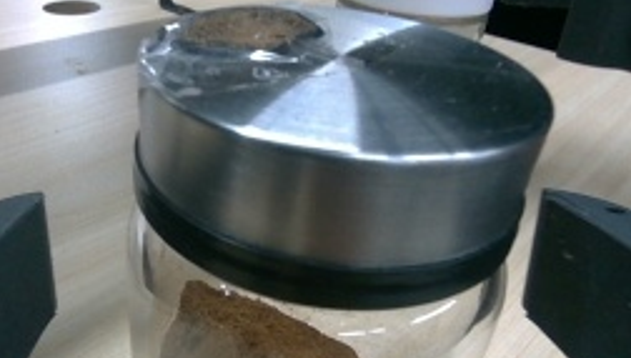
the spot at (91, 244) observed depth: 227 mm
the spot at (33, 11) distance from viewpoint: 495 mm
camera range to the spot at (16, 71): 369 mm
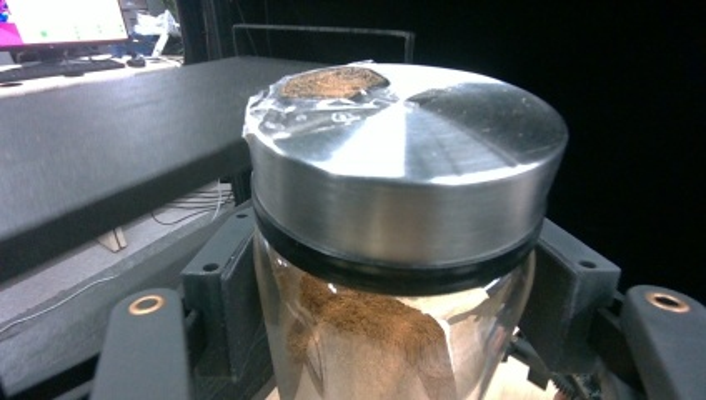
the spot at (97, 62) observed depth: 1606 mm
the spot at (565, 334) distance from viewpoint: 73 mm
camera range to the spot at (458, 180): 52 mm
